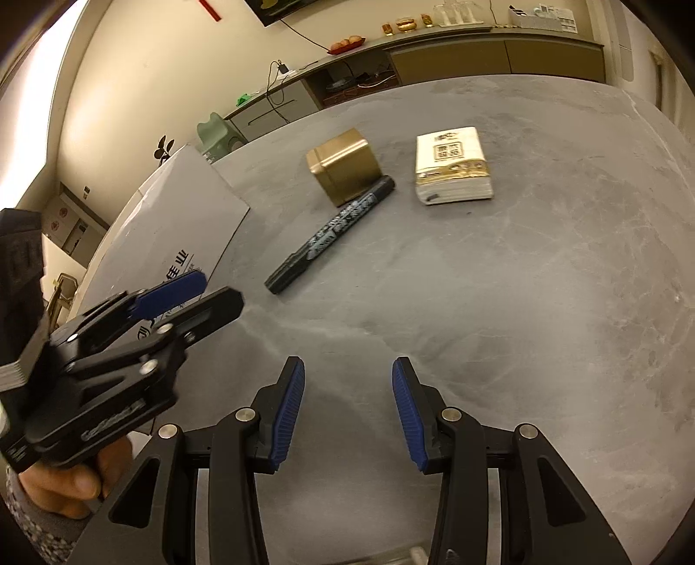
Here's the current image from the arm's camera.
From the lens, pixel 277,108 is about 49 in away.
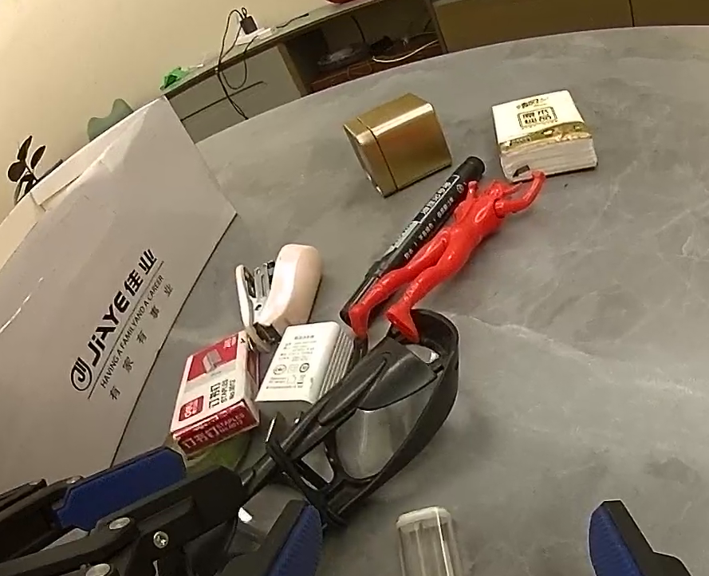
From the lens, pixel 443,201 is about 10 in away.
